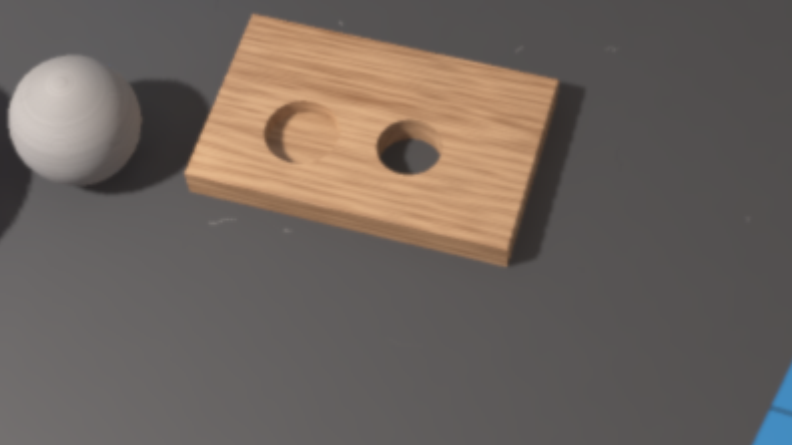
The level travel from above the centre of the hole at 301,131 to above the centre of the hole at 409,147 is 0.034 m.
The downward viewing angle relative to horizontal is 59 degrees.
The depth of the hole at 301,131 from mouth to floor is 0.007 m.
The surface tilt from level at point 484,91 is 0 degrees.
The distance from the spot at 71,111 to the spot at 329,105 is 0.081 m.
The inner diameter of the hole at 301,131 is 0.024 m.
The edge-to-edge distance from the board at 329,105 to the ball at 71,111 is 0.017 m.
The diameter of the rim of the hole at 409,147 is 0.021 m.
